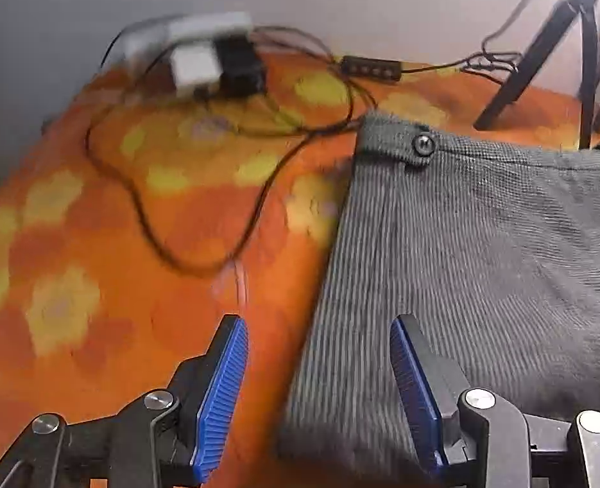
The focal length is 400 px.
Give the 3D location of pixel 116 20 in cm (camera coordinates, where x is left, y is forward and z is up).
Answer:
(24.2, 41.2, 28.5)

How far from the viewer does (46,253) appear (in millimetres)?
255

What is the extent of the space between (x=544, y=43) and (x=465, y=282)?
244mm

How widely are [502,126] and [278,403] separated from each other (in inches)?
13.62

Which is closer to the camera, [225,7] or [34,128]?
[225,7]

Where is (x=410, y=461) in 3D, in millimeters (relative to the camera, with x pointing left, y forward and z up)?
(-43, 138, -89)

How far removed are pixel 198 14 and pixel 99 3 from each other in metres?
0.142

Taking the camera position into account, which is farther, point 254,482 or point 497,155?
point 497,155

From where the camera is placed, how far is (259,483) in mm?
165

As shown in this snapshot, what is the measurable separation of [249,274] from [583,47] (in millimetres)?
351

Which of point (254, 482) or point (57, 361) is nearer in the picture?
point (254, 482)

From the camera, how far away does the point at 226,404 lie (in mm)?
92

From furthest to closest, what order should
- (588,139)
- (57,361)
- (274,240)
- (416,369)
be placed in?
1. (588,139)
2. (274,240)
3. (57,361)
4. (416,369)

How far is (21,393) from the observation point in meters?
0.185

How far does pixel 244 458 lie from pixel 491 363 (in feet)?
0.427

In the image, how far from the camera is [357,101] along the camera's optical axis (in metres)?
0.377

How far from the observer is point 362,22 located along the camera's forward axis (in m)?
0.408

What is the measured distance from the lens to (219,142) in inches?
13.05

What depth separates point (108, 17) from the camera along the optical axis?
16.05 inches

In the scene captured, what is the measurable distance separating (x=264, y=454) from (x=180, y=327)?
8.8cm

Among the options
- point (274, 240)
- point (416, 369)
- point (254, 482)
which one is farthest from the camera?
point (274, 240)

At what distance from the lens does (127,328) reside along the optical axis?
0.219 meters

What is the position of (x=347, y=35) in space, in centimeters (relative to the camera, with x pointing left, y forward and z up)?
(-5.5, 42.2, 24.8)
